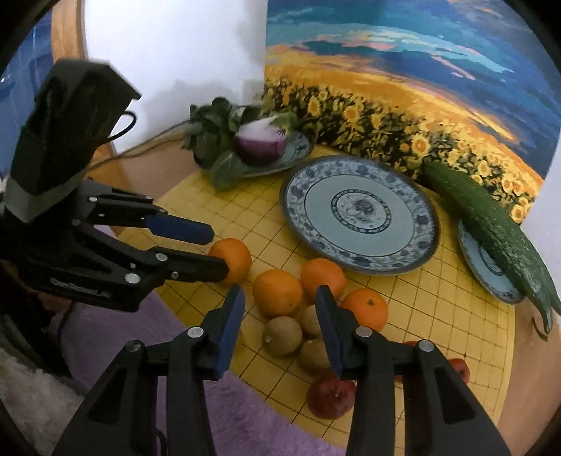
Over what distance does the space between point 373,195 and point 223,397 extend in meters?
0.24

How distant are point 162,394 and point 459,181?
0.35 metres

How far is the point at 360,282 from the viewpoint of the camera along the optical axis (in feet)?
0.55

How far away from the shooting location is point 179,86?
1.072ft

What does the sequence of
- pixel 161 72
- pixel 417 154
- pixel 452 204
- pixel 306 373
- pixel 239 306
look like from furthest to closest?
pixel 161 72, pixel 417 154, pixel 452 204, pixel 306 373, pixel 239 306

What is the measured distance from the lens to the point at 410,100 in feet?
0.68

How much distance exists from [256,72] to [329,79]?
175 millimetres

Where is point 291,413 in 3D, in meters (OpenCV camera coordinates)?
(0.007, 0.117, 0.106)

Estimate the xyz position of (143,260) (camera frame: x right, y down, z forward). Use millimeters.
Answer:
(-72, 13, 97)

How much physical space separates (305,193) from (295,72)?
0.709ft

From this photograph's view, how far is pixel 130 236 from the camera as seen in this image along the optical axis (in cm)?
20.5

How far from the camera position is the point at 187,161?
0.31m

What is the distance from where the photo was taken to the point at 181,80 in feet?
1.05

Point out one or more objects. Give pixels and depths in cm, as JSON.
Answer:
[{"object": "empty blue-patterned plate", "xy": [361, 210], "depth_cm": 21.7}, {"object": "yellow grid mat", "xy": [438, 315], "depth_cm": 14.2}]

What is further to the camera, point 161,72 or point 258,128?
point 161,72

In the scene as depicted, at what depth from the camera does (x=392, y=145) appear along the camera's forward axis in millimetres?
262

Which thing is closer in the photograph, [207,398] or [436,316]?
[207,398]

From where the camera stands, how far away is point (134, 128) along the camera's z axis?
1.177ft
